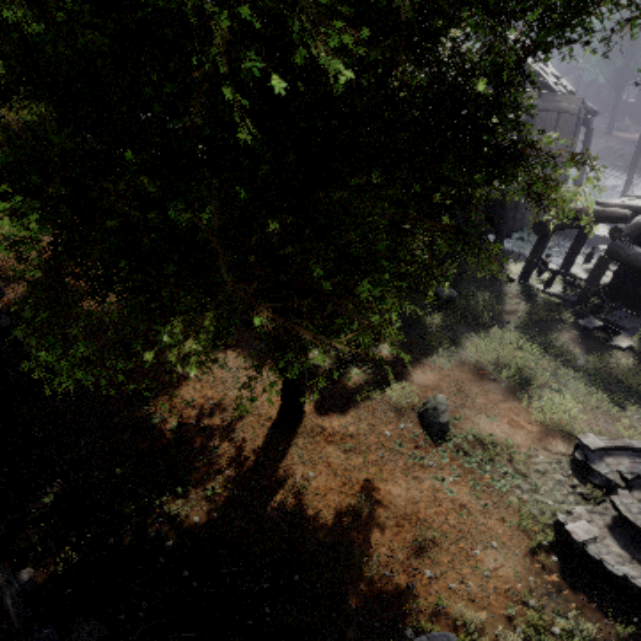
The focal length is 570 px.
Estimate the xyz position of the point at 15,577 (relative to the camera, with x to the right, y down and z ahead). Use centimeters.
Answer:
(-391, 334, 736)

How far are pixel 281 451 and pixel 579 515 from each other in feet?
18.2

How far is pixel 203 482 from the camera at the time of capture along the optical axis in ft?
32.5

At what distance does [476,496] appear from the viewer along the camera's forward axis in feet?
33.4

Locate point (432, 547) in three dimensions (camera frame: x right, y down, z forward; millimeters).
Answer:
(1864, 3771, 9052)

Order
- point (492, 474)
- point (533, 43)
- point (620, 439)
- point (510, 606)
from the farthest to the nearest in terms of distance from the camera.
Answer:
1. point (620, 439)
2. point (492, 474)
3. point (510, 606)
4. point (533, 43)

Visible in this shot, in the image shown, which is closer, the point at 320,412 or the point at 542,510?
the point at 542,510

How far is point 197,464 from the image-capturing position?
1027 cm

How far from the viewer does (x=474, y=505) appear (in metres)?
9.98

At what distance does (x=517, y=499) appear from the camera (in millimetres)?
10209

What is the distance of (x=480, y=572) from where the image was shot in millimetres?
8696

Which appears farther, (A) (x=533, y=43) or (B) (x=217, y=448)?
(B) (x=217, y=448)

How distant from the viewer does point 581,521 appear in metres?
9.28

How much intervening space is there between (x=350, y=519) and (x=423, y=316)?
25.7ft

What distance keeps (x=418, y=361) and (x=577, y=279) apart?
8.94 m

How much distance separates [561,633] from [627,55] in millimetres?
52984

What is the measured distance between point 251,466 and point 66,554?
3.30 meters

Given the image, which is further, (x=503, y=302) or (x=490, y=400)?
(x=503, y=302)

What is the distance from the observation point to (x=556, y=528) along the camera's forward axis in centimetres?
945

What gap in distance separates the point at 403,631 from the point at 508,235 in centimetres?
2307

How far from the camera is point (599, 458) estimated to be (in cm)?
1108

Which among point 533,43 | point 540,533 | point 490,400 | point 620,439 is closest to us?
point 533,43

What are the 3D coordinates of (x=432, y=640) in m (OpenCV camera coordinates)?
(0.56, 1.60, 2.71)
